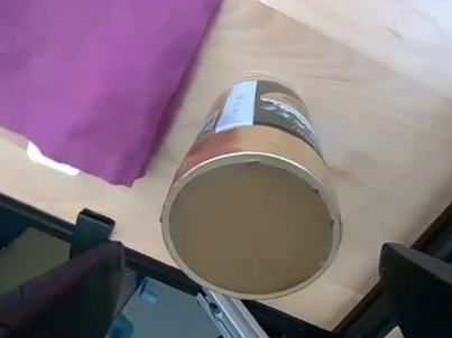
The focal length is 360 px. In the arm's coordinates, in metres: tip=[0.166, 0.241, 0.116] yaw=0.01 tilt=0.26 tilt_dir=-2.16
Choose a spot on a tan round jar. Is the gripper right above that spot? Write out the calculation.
Tan round jar: pixel (251, 218)
Spot straight below the gripper: (254, 233)
Gap right in the image ≈ -0.002 m
Gap up in the image ≈ 0.005 m
Image right, in the arm's axes = (cos(yaw), sin(yaw)) = (cos(0.01), sin(0.01)) = (1.000, 0.010)
Image up, in the arm's axes = (-sin(yaw), cos(yaw)) = (-0.010, 1.000)
Move = gap right × image right + gap up × image up = -0.002 × (1.000, 0.010) + 0.005 × (-0.010, 1.000) = (-0.002, 0.005) m
Goal = tip + move = (0.166, 0.241) + (-0.002, 0.005) = (0.164, 0.246) m
Distance to move = √((-0.002)² + 0.005²) = 0.005 m
Lined up (within 0.02 m)? 0.005 < 0.02, so yes
